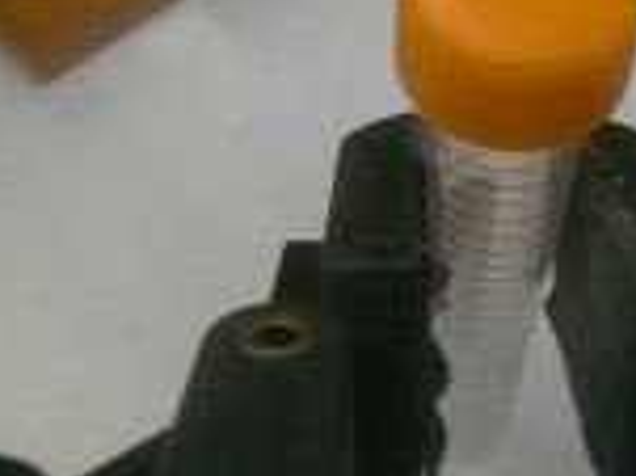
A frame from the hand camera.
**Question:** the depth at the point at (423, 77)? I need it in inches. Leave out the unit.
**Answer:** 2.6

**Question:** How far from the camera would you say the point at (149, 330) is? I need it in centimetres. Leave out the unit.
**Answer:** 26.3

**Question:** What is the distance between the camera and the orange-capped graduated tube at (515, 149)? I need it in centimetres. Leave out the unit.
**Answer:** 6.9

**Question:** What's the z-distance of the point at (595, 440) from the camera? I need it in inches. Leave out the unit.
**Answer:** 3.4

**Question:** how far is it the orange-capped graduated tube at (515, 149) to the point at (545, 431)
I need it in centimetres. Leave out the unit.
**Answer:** 18.3

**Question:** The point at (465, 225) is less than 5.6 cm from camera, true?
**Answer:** Nope.

